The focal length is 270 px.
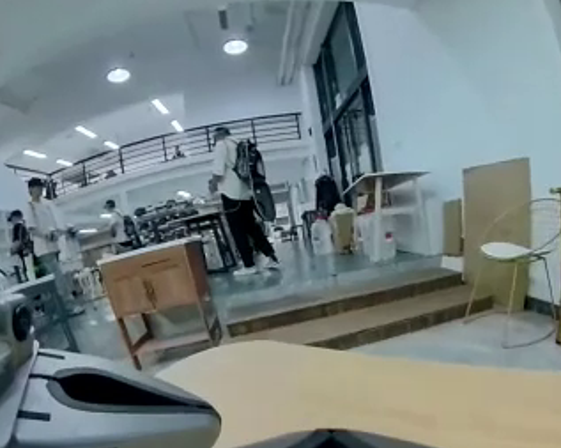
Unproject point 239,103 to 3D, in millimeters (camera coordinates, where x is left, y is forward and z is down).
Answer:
(802, 5241, -2302)

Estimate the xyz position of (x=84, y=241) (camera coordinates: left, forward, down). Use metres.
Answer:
(3.656, 4.659, 0.146)

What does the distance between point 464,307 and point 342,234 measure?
6.150 feet

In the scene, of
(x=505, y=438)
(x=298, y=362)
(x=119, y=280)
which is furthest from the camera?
(x=119, y=280)

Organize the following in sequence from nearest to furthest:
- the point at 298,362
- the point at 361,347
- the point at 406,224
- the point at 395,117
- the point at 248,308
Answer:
the point at 298,362 → the point at 361,347 → the point at 248,308 → the point at 406,224 → the point at 395,117

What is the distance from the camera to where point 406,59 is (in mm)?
2397

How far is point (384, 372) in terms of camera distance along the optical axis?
39.1 centimetres

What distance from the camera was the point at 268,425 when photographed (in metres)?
0.326

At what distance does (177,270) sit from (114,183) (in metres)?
4.430

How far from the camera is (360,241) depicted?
2.881 metres

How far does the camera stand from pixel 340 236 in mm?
3175

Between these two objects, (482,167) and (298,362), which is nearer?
(298,362)

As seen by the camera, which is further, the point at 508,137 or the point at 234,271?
the point at 234,271

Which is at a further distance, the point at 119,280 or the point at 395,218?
the point at 395,218

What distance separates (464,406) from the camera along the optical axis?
0.255 metres

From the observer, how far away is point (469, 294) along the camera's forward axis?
4.928ft

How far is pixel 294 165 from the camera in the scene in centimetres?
528.3

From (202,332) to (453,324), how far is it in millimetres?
1676

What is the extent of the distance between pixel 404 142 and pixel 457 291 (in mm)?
1693

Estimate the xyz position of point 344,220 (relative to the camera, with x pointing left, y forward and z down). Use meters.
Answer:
(-0.751, 3.175, -0.057)

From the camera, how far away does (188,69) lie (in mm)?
5171

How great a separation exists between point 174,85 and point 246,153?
11.944 feet

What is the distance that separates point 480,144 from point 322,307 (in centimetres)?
161.9
